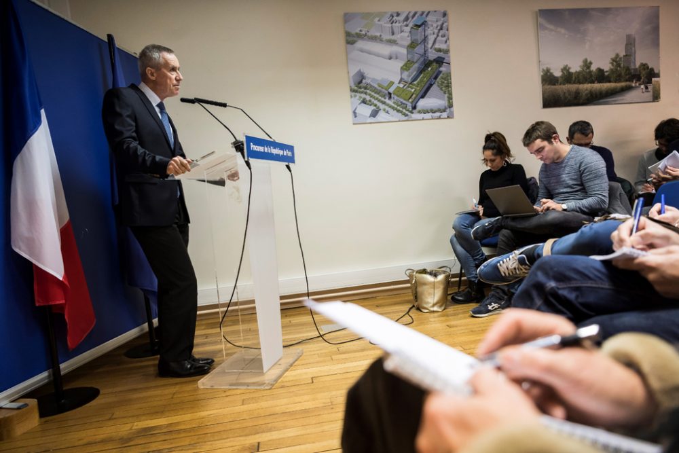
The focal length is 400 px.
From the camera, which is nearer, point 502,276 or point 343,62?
point 502,276

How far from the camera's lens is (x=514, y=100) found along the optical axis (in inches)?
144

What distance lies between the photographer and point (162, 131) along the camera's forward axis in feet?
7.03

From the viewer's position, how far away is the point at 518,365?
0.46 m

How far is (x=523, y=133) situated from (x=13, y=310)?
12.7 ft

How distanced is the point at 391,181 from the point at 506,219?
124 cm

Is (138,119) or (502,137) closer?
(138,119)

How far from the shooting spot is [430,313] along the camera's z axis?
9.57 feet

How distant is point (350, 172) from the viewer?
11.7ft

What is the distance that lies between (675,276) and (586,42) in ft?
11.8

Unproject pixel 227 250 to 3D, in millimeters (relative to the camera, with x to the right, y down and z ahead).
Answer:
(-534, 117, 1935)

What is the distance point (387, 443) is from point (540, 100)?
3.84 m

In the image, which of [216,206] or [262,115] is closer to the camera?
[216,206]

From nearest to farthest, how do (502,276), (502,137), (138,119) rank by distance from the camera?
(502,276) < (138,119) < (502,137)

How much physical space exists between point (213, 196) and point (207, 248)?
5.20 feet

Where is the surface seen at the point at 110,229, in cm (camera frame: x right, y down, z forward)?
(-142, 2, 252)

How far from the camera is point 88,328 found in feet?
7.06

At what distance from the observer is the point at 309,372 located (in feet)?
6.66

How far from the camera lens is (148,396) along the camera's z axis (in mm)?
1918

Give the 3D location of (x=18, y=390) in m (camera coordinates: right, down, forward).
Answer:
(-1.47, 0.75, 1.86)

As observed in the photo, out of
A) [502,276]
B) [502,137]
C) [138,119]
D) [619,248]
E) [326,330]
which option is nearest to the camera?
[619,248]

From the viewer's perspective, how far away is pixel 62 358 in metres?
2.09

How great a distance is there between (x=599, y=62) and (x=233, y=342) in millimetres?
3898
